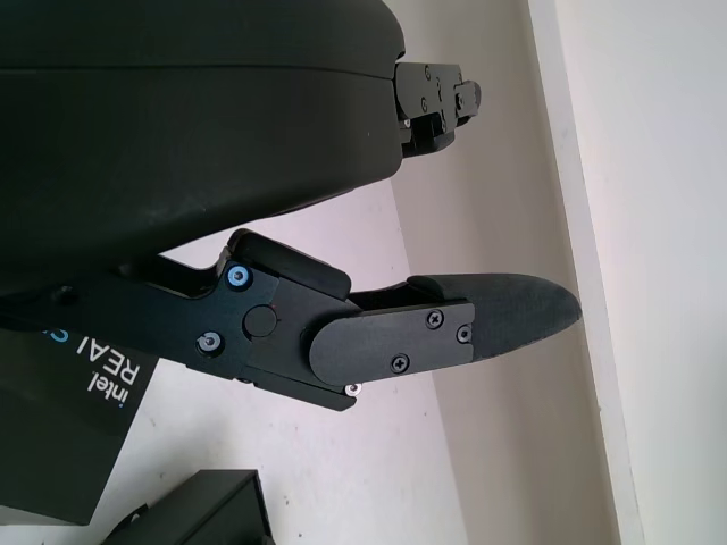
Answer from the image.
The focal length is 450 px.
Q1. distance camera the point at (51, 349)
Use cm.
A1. Around 11.2 centimetres.

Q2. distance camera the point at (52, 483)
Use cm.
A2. Around 10.7 centimetres.

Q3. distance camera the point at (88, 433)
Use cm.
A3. Around 11.7 centimetres.

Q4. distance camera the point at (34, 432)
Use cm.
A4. Around 10.5 centimetres.

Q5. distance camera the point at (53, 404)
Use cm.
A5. Around 11.0 centimetres.

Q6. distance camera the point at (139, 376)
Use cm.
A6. Around 13.6 centimetres.

